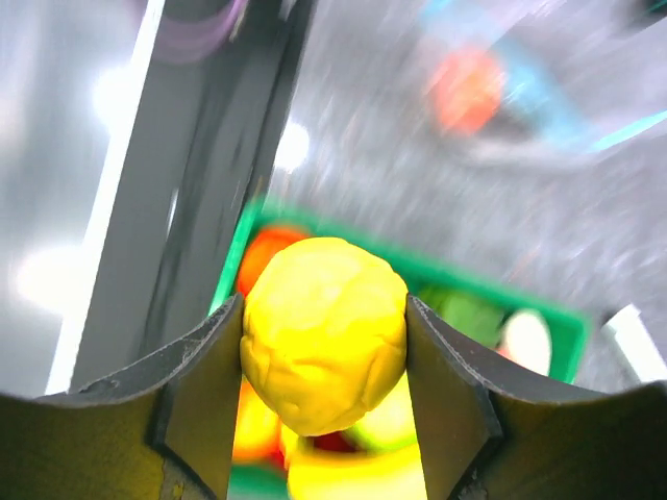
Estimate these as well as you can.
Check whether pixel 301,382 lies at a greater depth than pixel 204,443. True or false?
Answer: true
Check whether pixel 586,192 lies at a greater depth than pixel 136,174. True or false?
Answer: true
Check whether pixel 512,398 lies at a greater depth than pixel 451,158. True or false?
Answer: false
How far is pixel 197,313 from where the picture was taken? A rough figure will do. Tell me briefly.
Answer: Roughly 394 millimetres.
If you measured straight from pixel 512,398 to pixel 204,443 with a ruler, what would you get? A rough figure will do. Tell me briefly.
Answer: About 68 millimetres.
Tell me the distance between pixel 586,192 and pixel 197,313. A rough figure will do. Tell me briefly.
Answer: 467 millimetres or so.
